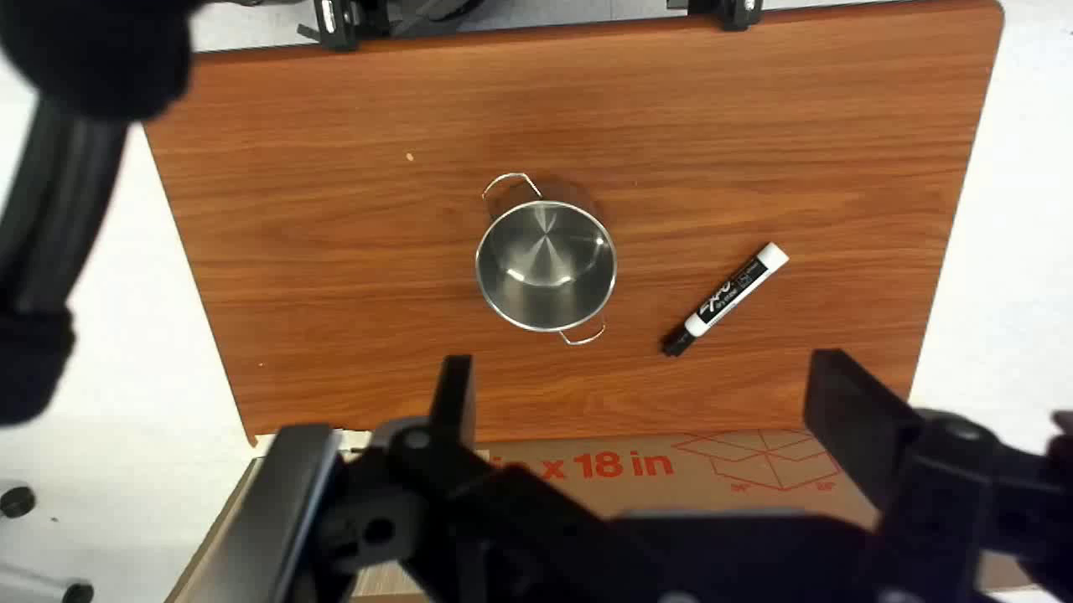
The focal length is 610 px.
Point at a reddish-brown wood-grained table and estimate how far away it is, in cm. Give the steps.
Position in the image: (318, 250)
Endpoints: (191, 263), (955, 207)
Apparent size = √((955 - 191)² + (263 - 207)²) = 766 px
True size ≈ 58.9 cm
Depth = focal length · true size / apparent size = 610 · 58.9 / 766 = 46.9 cm
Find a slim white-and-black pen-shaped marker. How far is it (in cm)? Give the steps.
Position in the image: (727, 299)
Endpoints: (662, 353), (781, 248)
Apparent size = √((781 - 662)² + (353 - 248)²) = 159 px
True size ≈ 12.5 cm
Depth = focal length · true size / apparent size = 610 · 12.5 / 159 = 48.0 cm
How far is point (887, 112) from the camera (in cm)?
43.2
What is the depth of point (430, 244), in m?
0.48
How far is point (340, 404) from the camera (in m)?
0.55
